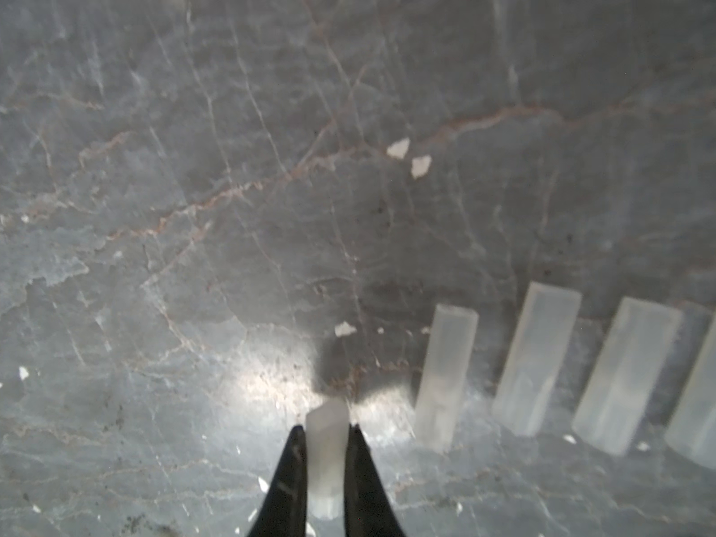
Measure the straight-line distance from the surface at (163,296) to the surface at (546,427). -> 14 centimetres
At what distance from the camera does the surface at (202,460) appear? -> 12 centimetres
Find the distance between the surface at (560,232) and the camera. -> 9 centimetres
Which one is closer up, the surface at (546,427) or the surface at (302,75)? -> the surface at (302,75)
